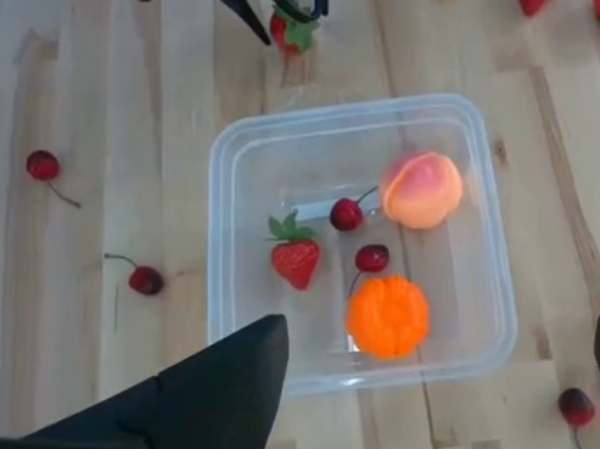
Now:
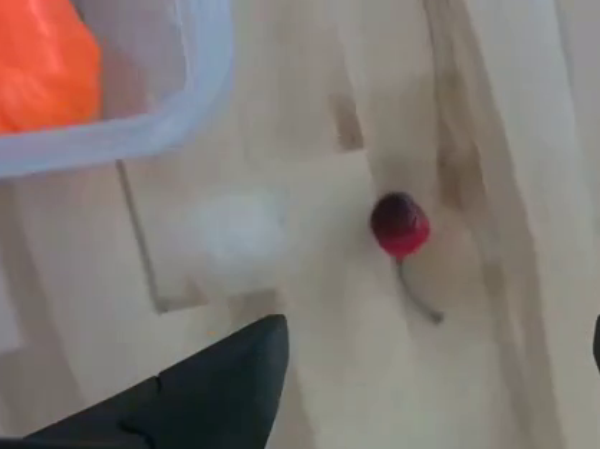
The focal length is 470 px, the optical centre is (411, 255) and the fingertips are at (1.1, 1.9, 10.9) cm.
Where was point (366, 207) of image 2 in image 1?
[554, 394]
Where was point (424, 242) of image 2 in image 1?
[591, 419]
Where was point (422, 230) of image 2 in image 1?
[590, 411]
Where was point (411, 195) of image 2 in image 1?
[582, 390]
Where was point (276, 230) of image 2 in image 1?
[501, 405]
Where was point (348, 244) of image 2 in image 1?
[541, 416]
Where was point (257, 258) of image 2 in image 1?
[489, 421]
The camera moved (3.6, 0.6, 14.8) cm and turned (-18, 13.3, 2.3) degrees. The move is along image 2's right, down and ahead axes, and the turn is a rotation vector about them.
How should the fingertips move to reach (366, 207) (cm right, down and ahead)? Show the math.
In image 1: (554, 394)
Lens distortion: small
Corrected for the turn = (554, 394) rotated by (18, -13.3, -2.3) degrees = (439, 236)
Parallax in x = 439 - 366 = 73 px
Pixels from centre = 439 - 411 = 28 px
Depth = (focal length * move right - pixels from centre * move ahead) / parallax = (470 * 3.6 - 28 * 14.8) / 73 = (1692 - 414.4) / 73 = 1277.6 / 73 = 17.5 cm
Right of the camera = (x - centre x) * depth / focal length = (366 - 411) * 17.5 / 470 = -1.7 cm
Down from the camera = (y - centre y) * depth / focal length = (207 - 255) * 17.5 / 470 = -1.8 cm
Offset = (right, down, depth) - fingertips = (-1.7, -1.8, 17.5) - (1.1, 1.9, 10.9) = (-2.8, -3.7, 6.6) cm
Is that point where the fingertips would close? no
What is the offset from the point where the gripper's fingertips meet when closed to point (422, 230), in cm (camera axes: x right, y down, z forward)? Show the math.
In image 1: (590, 411)
Lens distortion: small
Corrected for the turn = (590, 411) rotated by (18, -13.3, -2.3) degrees = (470, 249)
Parallax in x = 470 - 422 = 48 px
Pixels from centre = 470 - 411 = 59 px
Depth = (focal length * move right - pixels from centre * move ahead) / parallax = (470 * 3.6 - 59 * 14.8) / 48 = (1692 - 873.2) / 48 = 818.8 / 48 = 17.1 cm
Right of the camera = (x - centre x) * depth / focal length = (422 - 411) * 17.1 / 470 = 0.4 cm
Down from the camera = (y - centre y) * depth / focal length = (230 - 255) * 17.1 / 470 = -0.9 cm
Offset = (right, down, depth) - fingertips = (0.4, -0.9, 17.1) - (1.1, 1.9, 10.9) = (-0.7, -2.8, 6.2) cm
Is that point where the fingertips would close? no
